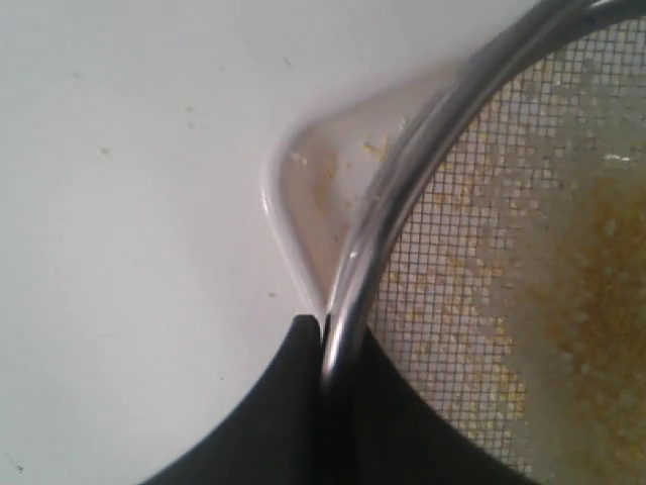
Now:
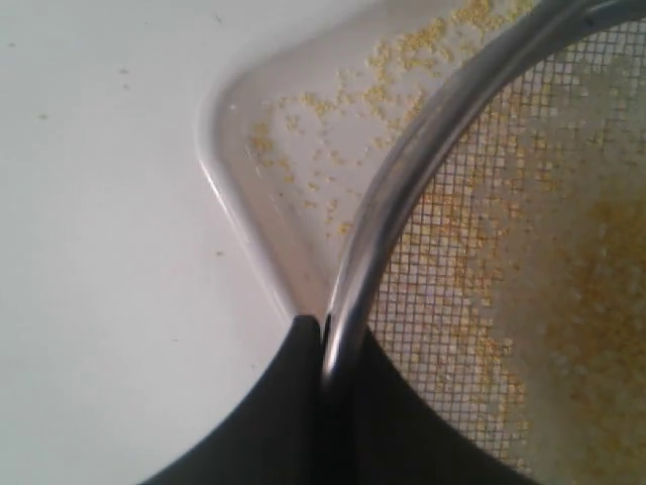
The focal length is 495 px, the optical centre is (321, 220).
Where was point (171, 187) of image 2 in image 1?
[229, 225]
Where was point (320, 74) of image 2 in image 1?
[384, 122]
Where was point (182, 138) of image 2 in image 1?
[243, 178]
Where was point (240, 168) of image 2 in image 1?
[300, 211]
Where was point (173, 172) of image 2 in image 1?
[232, 210]
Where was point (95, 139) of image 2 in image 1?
[157, 175]
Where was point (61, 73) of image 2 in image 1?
[126, 107]
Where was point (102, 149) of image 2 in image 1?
[164, 184]
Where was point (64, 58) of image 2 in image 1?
[130, 92]
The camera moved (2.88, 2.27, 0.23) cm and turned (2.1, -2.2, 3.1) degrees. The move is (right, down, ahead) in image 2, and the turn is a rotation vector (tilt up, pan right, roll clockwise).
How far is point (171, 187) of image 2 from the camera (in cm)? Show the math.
Match in image 1: (229, 225)
Lens distortion: small
Without the rotation = (229, 225) rotated by (-2.1, 2.2, -3.1) degrees = (249, 247)
Shift in x = 249 - 171 = 78 px
Pixels from centre = 249 - 321 = -72 px
Depth = (focal length * move right - pixels from centre * move ahead) / shift = (495 * 2.88 - (-72) * 0.23) / 78 = (1425.6 - (-16.56)) / 78 = 1442.16 / 78 = 18.5 cm
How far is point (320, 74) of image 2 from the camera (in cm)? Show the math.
Match in image 1: (384, 122)
Lens distortion: small
Without the rotation = (384, 122) rotated by (-2.1, 2.2, -3.1) degrees = (398, 136)
Shift in x = 398 - 320 = 78 px
Pixels from centre = 398 - 321 = 77 px
Depth = (focal length * move right - pixels from centre * move ahead) / shift = (495 * 2.88 - 77 * 0.23) / 78 = (1425.6 - 17.71) / 78 = 1407.89 / 78 = 18.0 cm
